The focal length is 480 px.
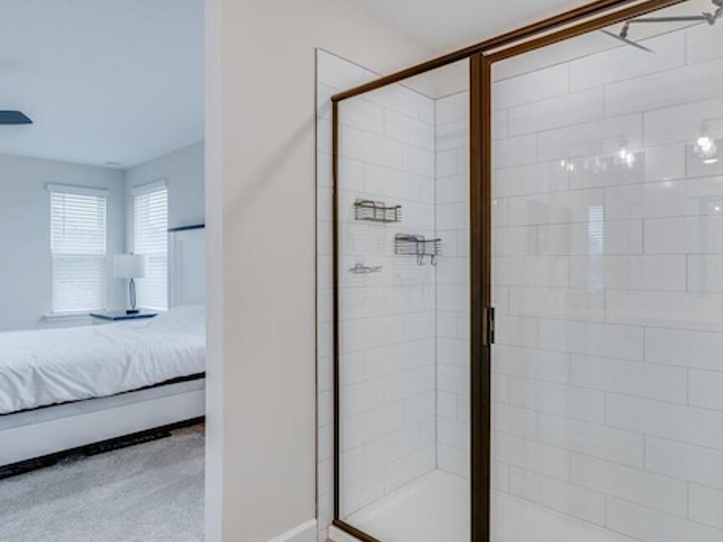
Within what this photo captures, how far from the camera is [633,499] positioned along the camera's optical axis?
2161mm

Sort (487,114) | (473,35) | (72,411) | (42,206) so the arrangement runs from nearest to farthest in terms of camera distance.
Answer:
1. (487,114)
2. (473,35)
3. (72,411)
4. (42,206)

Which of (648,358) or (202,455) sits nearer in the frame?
(648,358)

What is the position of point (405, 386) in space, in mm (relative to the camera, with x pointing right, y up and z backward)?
(238, -631, -2649)

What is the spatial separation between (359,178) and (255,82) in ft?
2.22

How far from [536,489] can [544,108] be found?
1.89 metres

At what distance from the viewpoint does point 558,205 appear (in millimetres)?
2322

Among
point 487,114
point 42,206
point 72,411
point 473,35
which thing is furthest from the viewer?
point 42,206

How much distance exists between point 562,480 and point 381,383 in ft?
3.23

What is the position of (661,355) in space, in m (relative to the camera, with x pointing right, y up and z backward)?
(1.27, -0.36, -2.07)

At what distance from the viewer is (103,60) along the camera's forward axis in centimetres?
302

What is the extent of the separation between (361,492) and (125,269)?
14.2 ft

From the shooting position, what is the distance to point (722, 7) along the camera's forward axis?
1.34m

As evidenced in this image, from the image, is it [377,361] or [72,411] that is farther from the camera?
[72,411]

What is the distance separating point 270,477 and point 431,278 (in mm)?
1377

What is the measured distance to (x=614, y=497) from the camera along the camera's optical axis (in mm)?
2213

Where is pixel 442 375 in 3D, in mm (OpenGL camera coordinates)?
(473, -610, -2832)

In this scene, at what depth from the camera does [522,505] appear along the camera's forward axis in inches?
95.9

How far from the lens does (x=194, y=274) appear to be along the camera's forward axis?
16.4 feet

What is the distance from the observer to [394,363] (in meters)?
2.57

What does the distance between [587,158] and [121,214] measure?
5.77 meters

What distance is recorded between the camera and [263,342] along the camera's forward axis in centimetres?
195

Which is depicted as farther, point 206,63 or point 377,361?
point 377,361
